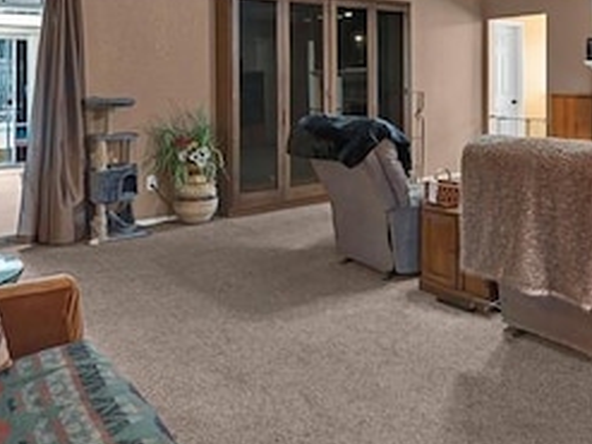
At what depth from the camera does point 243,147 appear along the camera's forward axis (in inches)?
281

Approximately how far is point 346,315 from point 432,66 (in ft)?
17.3

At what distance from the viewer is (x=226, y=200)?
23.2 ft

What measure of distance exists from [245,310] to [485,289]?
1.32 metres

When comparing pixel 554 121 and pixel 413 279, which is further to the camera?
pixel 554 121

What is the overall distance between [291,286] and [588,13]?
5.13 meters

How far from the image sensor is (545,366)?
3103mm

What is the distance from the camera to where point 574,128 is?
25.3 ft

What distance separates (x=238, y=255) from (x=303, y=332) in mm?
1786

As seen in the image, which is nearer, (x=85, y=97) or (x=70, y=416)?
(x=70, y=416)

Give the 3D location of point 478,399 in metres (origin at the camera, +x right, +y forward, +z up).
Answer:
(0.73, 2.83, -0.70)

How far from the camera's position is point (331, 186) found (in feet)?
15.8

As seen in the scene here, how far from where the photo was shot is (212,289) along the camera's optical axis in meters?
4.57

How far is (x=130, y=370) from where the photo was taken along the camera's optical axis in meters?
3.36

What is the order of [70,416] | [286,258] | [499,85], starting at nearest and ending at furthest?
[70,416] < [286,258] < [499,85]

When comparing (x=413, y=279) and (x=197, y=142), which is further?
(x=197, y=142)

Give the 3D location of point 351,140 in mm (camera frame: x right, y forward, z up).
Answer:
(353, 4389, 503)

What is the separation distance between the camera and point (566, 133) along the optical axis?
776cm

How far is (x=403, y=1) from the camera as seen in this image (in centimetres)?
797

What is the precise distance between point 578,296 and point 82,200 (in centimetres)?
439

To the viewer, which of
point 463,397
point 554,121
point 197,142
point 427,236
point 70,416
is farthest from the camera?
point 554,121

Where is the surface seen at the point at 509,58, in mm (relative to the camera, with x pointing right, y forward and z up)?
(2936, 9437, 2234)

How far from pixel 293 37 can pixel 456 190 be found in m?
3.72
